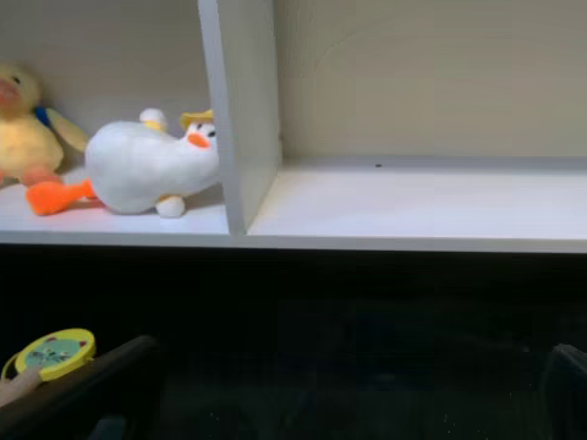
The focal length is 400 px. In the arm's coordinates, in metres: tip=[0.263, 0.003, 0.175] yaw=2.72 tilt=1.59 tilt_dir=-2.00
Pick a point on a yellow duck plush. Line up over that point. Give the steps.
Yellow duck plush: at (14, 116)
Where the gripper would land: below the picture
Gap right in the picture: about -0.319 m
Gap up in the picture: about 0.293 m
Picture right, in the arm's axes = (cos(yaw), sin(yaw)) = (cos(2.72), sin(2.72)) = (-0.912, 0.409)
Picture up, in the arm's axes = (-sin(yaw), cos(yaw)) = (-0.409, -0.912)
Move = gap right * picture right + gap up * picture up = -0.319 * (-0.912, 0.409) + 0.293 * (-0.409, -0.912) = (0.171, -0.398) m
New position = tip + move = (0.263, 0.003) + (0.171, -0.398) = (0.434, -0.395) m
Length of the move = sqrt(0.171^2 + (-0.398)^2) = 0.433 m
Lined up before the move (within 0.02 m)? 0.433 >= 0.02, so no
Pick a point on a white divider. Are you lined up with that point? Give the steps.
White divider: at (240, 110)
Where the gripper would land: below the picture
Gap right in the picture: about -0.086 m
Gap up in the picture: about 0.222 m
Picture right, in the arm's axes = (cos(yaw), sin(yaw)) = (cos(2.72), sin(2.72)) = (-0.912, 0.409)
Picture up, in the arm's axes = (-sin(yaw), cos(yaw)) = (-0.409, -0.912)
Move = gap right * picture right + gap up * picture up = -0.086 * (-0.912, 0.409) + 0.222 * (-0.409, -0.912) = (-0.012, -0.238) m
New position = tip + move = (0.263, 0.003) + (-0.012, -0.238) = (0.251, -0.235) m
Length of the move = sqrt((-0.012)^2 + (-0.238)^2) = 0.238 m
Lined up (within 0.02 m)? 0.238 >= 0.02, so no
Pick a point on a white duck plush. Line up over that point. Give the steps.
White duck plush: at (148, 165)
Where the gripper would land: below the picture
Gap right in the picture: about -0.158 m
Gap up in the picture: about 0.210 m
Picture right, in the arm's axes = (cos(yaw), sin(yaw)) = (cos(2.72), sin(2.72)) = (-0.912, 0.409)
Picture up, in the arm's axes = (-sin(yaw), cos(yaw)) = (-0.409, -0.912)
Move = gap right * picture right + gap up * picture up = -0.158 * (-0.912, 0.409) + 0.210 * (-0.409, -0.912) = (0.058, -0.256) m
New position = tip + move = (0.263, 0.003) + (0.058, -0.256) = (0.321, -0.253) m
Length of the move = sqrt(0.058^2 + (-0.256)^2) = 0.262 m
Lined up before the move (within 0.02 m)? 0.262 >= 0.02, so no
